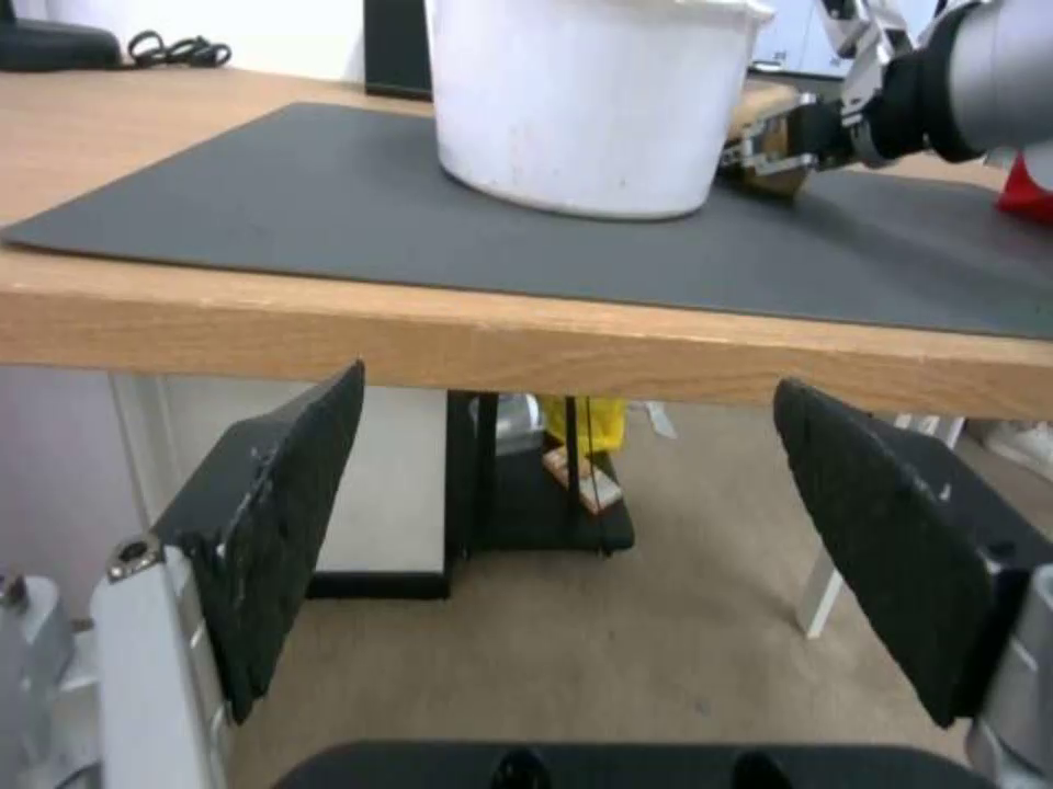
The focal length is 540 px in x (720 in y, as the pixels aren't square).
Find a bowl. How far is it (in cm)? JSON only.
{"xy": [592, 100], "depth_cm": 28.7}
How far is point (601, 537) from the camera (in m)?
1.244
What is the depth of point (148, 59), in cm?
64.0
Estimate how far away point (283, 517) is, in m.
0.093
